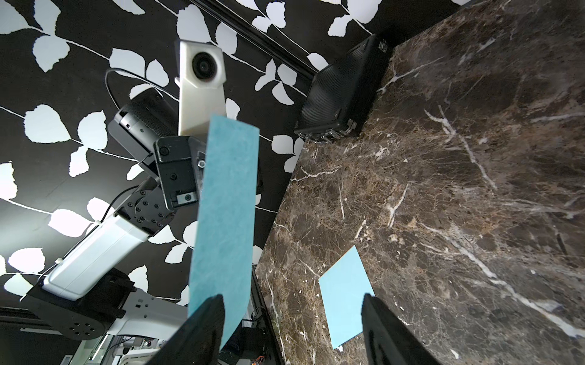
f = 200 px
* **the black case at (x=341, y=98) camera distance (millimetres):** 477
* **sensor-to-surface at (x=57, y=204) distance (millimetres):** 592
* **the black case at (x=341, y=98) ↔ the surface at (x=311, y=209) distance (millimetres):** 270
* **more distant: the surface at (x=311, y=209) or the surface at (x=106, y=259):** surface at (x=311, y=209)
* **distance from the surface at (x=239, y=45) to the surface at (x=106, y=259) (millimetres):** 678
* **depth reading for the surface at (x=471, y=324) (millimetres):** 208
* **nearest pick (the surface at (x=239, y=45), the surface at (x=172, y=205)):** surface at (x=172, y=205)
